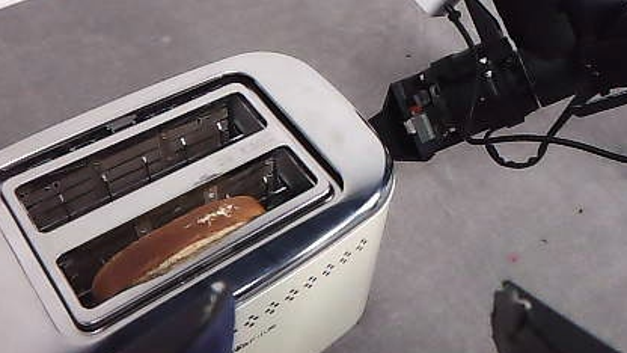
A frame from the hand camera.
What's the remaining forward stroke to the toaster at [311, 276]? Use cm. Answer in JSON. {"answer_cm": 24}
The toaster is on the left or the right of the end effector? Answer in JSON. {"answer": "left"}
